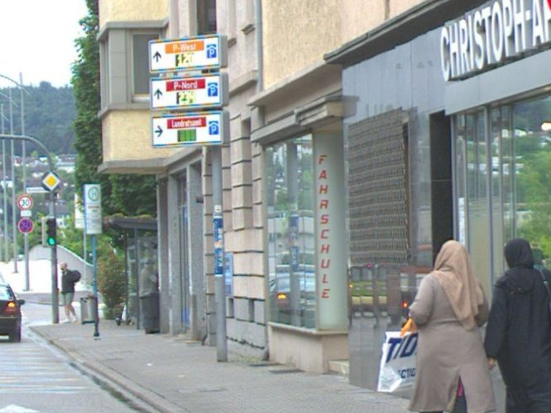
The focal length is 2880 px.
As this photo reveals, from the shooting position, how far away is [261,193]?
1837 inches

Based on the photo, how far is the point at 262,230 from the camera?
46693mm

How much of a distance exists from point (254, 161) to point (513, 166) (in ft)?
82.3

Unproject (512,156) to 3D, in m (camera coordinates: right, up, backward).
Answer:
(1.96, 0.41, -23.83)

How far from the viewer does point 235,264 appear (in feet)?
172

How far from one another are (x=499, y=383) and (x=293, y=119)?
20.3 m

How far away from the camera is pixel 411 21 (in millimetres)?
28992

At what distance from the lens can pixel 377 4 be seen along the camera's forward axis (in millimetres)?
32702

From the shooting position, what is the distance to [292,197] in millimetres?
42083

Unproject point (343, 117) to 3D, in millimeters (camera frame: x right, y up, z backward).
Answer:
(850, 1096, -35857)

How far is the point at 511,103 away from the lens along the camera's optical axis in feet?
78.2

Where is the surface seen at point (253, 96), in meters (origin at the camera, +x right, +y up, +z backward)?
(-0.32, 1.62, -42.86)

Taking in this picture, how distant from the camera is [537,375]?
66.6 ft

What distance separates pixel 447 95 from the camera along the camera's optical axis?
1113 inches
